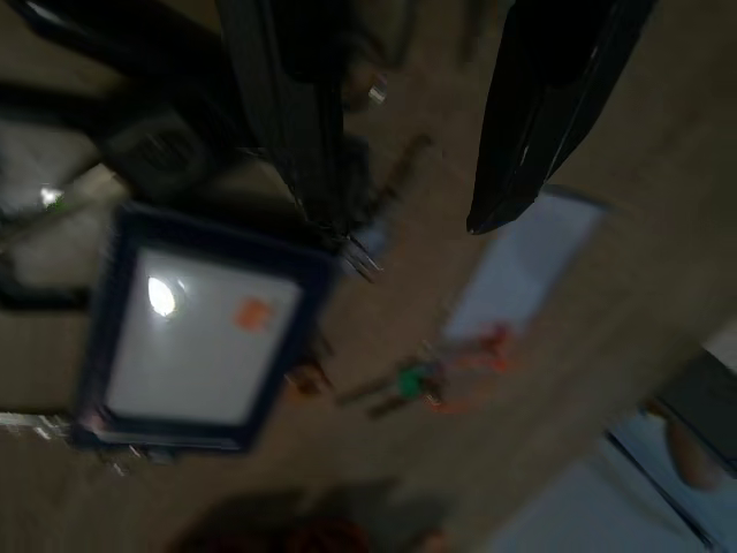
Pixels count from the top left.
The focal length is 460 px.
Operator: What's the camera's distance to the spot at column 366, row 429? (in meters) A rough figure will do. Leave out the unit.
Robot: 0.27
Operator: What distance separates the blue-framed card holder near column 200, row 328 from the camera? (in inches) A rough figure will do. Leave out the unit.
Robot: 6
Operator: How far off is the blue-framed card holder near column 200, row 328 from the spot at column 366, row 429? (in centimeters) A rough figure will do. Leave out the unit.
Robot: 15
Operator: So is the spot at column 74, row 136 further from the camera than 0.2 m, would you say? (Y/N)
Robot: N.
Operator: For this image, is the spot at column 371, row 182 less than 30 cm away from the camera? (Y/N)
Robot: Y.
